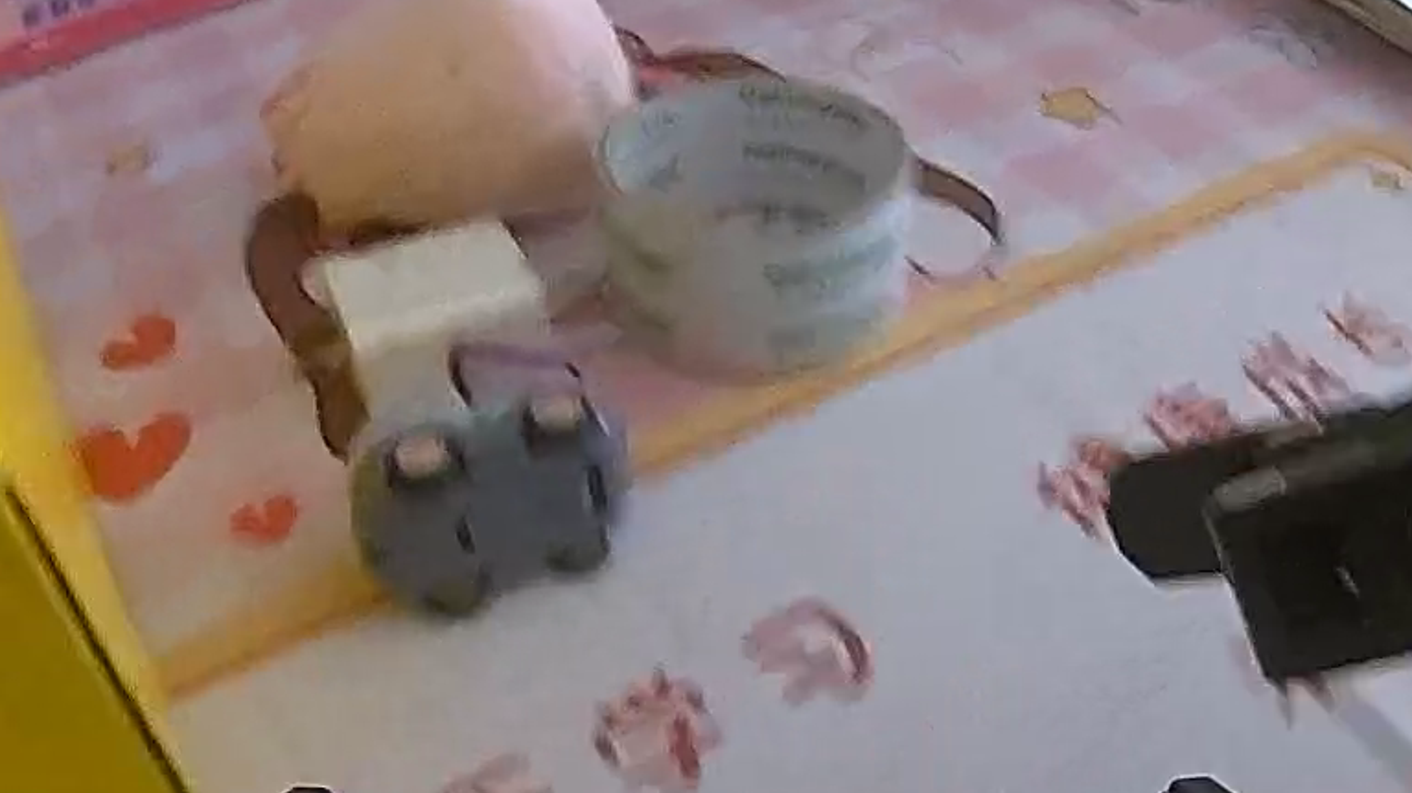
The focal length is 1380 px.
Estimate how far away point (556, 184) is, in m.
0.379
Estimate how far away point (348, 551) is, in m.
0.311
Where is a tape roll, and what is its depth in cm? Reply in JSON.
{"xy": [812, 241], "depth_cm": 32.8}
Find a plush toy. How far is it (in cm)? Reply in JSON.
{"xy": [464, 92], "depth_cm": 35.6}
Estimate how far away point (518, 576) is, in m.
0.298
